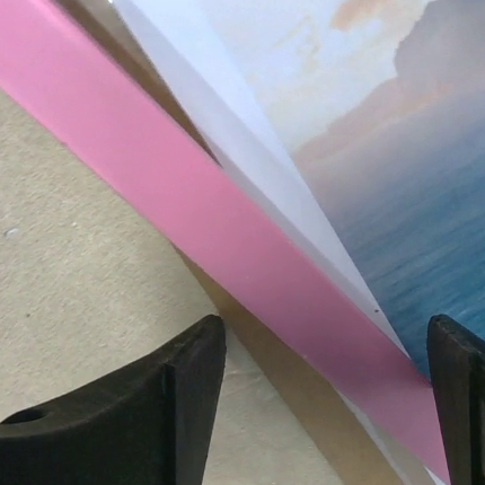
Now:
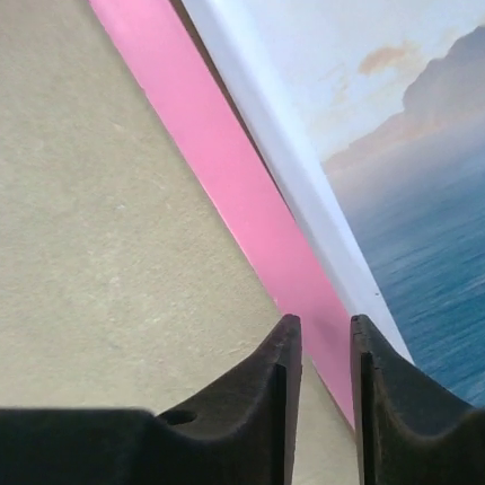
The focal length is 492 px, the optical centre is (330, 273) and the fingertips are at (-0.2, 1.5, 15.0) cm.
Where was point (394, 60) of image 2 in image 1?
[379, 6]
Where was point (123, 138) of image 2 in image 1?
[0, 138]
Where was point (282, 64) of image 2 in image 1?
[224, 22]
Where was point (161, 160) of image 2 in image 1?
[59, 166]
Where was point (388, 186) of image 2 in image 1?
[383, 177]
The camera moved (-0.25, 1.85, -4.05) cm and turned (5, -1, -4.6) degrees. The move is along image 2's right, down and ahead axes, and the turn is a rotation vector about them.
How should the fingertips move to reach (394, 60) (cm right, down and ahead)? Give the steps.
Same point in image 1: (379, 6)
Lens distortion: small
Corrected for the turn = (379, 6) rotated by (-5, 1, 4.6) degrees = (404, 63)
Disparity in x = 404 − 394 = 10 px
Pixels from centre = 404 − 330 = 74 px
Depth = (focal length × move right − pixels from centre × move ahead) ÷ disparity = (492 × (-0.25) − 74 × (-4.05)) ÷ 10 = (-123 − (-299.7)) ÷ 10 = 176.7 ÷ 10 = 17.7 cm
Right of the camera = (x − centre x) × depth ÷ focal length = (394 − 330) × 17.7 ÷ 492 = 2.3 cm
Down from the camera = (y − centre y) × depth ÷ focal length = (60 − 273) × 17.7 ÷ 492 = -7.7 cm
Offset = (right, down, depth) − fingertips = (2.3, -7.7, 17.7) − (-0.2, 1.5, 15.0) = (2.5, -9.2, 2.7) cm
Between the fingers? no
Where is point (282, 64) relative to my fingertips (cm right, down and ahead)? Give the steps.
Same point in image 1: (224, 22)
Lens distortion: small
Corrected for the turn = (224, 22) rotated by (-5, 1, 4.6) degrees = (255, 68)
Disparity in x = 255 − 282 = -27 px
Pixels from centre = 255 − 330 = -75 px
Depth = (focal length × move right − pixels from centre × move ahead) ÷ disparity = (492 × (-0.25) − (-75) × (-4.05)) ÷ (-27) = (-123 − 303.75) ÷ (-27) = -426.75 ÷ (-27) = 15.8 cm
Right of the camera = (x − centre x) × depth ÷ focal length = (282 − 330) × 15.8 ÷ 492 = -1.5 cm
Down from the camera = (y − centre y) × depth ÷ focal length = (64 − 273) × 15.8 ÷ 492 = -6.7 cm
Offset = (right, down, depth) − fingertips = (-1.5, -6.7, 15.8) − (-0.2, 1.5, 15.0) = (-1.3, -8.2, 0.8) cm
Between the fingers? no
